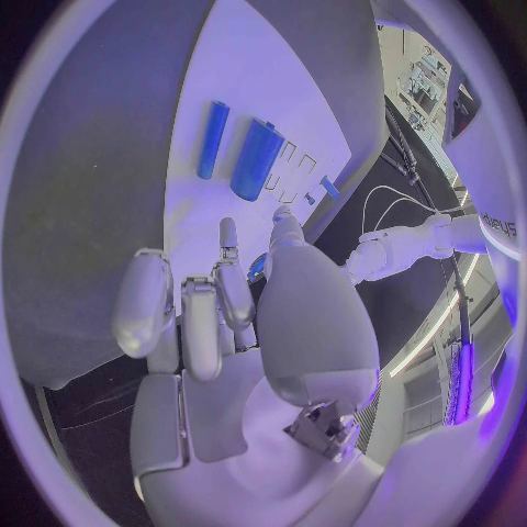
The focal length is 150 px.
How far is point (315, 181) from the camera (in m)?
0.271
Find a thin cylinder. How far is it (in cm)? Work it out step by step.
Position in the image: (211, 138)
Edges: (201, 178), (221, 104)
Size in pixels = √((221 − 201)² + (178 − 104)²) = 77 px
Actual size ≈ 5.0 cm
Depth = focal length × actual size / size in pixels = 150 × 5.0 / 77 = 9.7 cm
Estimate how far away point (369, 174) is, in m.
0.557
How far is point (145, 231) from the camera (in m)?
0.123
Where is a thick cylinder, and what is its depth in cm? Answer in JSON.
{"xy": [255, 159], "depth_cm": 12.3}
